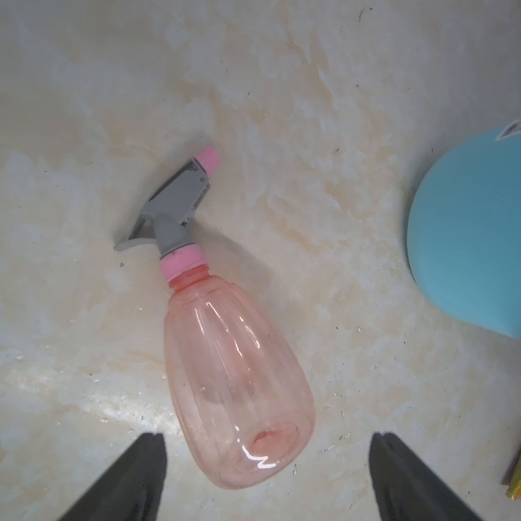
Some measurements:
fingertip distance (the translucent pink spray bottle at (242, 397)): 2.9 in
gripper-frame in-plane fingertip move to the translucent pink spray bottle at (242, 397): left: 0.4 in, down: 1.8 in
